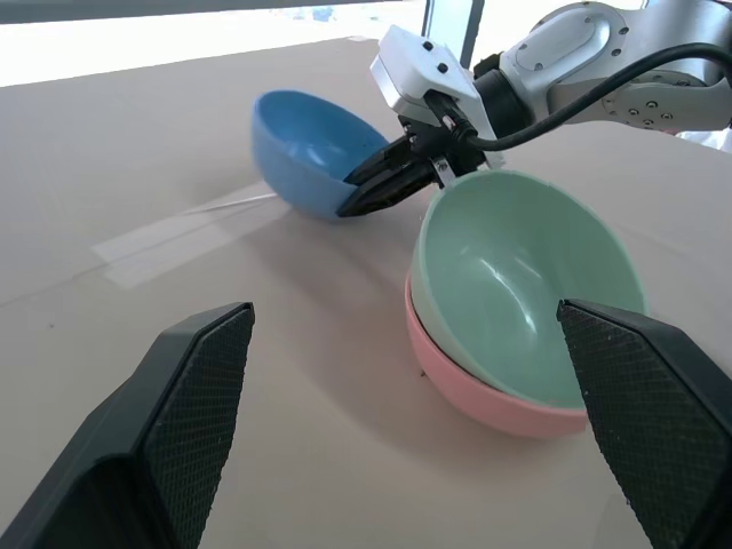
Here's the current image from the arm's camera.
Operator: Could you figure out which of the pink bowl at pixel (480, 396) and the surface at (248, 193) is farther away?
Robot: The more distant is the surface at (248, 193).
Operator: In this picture, how far from the camera is the surface at (475, 315)? Report lengths in mm.
Robot: It's about 271 mm away.
Operator: Say the depth of the surface at (501, 285). Report lengths in mm.
Robot: Its depth is about 284 mm.
Operator: Going by depth from the camera, is the surface at (375, 468) the nearer one relative to the surface at (96, 257)? Write 1 for yes and 0 for no.
Robot: 1
